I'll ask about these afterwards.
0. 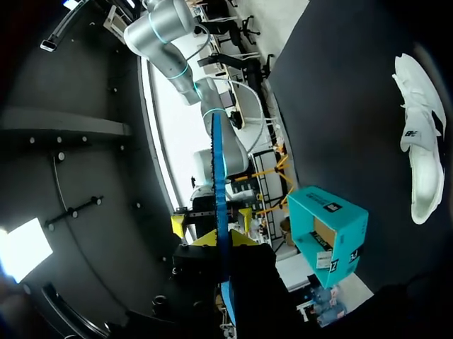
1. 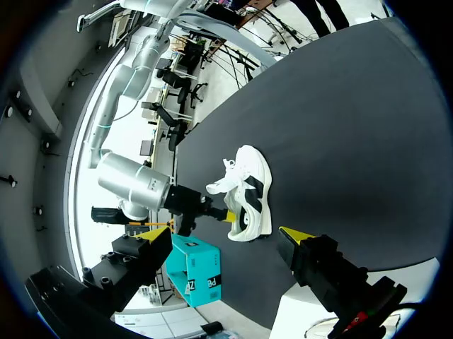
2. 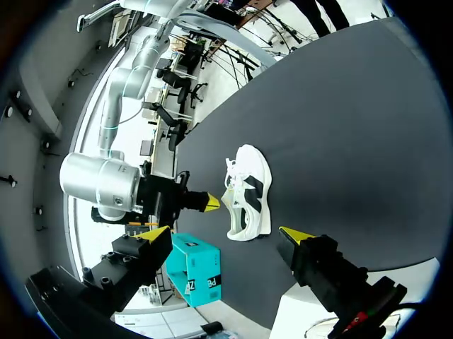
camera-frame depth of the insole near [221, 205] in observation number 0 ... 90 millimetres.
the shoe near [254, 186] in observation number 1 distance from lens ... 405 millimetres.
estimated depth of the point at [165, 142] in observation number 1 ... 3266 millimetres.
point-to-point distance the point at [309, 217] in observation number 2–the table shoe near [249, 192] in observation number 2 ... 173 millimetres.
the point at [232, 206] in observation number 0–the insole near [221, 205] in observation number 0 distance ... 183 millimetres.
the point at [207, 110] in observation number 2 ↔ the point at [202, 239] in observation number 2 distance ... 2418 millimetres.
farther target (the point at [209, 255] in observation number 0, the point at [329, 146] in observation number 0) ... The point at [329, 146] in observation number 0.
